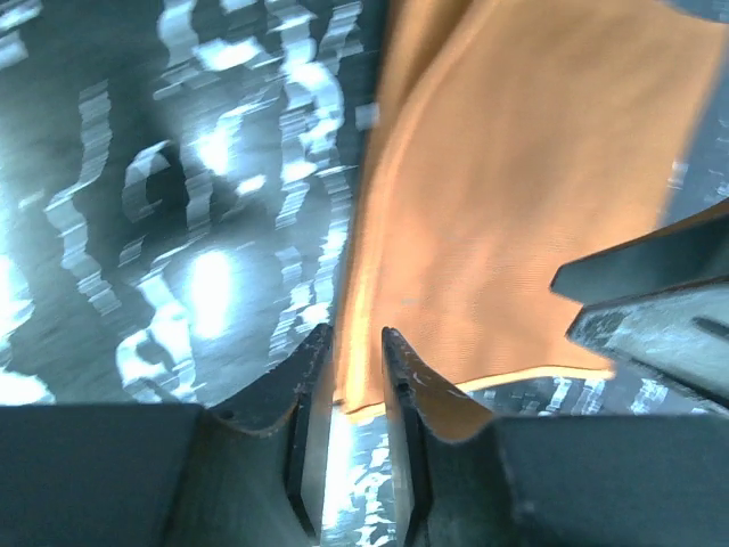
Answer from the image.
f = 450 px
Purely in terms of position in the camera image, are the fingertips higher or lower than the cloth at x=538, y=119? lower
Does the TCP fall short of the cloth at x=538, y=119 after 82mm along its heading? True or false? true
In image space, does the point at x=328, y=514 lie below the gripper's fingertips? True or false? true
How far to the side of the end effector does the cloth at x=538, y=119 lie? right: 3.8in
